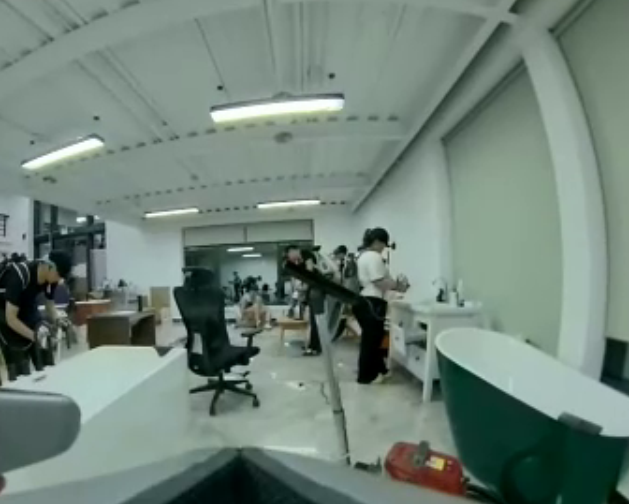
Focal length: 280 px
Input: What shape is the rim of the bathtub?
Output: A long oval
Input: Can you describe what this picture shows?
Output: A wide-angle view of a bright indoor workspace where several people stand at tables and a sink, with an office chair in the middle and a bathtub on the right.
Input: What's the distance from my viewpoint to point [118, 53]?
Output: 1.72 metres
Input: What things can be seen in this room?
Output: Office chair, bathtub, sink cabinet, tables, ceiling lights, people
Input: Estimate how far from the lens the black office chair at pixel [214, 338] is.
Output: 1.91 metres
